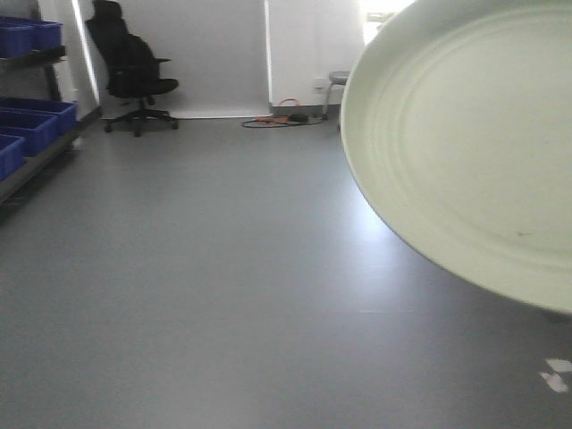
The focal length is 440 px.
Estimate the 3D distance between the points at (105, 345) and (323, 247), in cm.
99.0
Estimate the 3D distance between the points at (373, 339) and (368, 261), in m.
0.48
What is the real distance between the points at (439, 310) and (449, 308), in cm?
3.9
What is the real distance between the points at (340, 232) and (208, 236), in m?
0.62
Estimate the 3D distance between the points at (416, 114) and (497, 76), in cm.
5.3
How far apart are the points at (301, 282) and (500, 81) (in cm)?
148.1
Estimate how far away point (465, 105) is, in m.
0.26
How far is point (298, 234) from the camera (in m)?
2.09
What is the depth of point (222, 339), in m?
1.43
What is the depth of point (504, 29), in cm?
28.3
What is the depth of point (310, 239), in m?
2.04
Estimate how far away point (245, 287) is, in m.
1.71
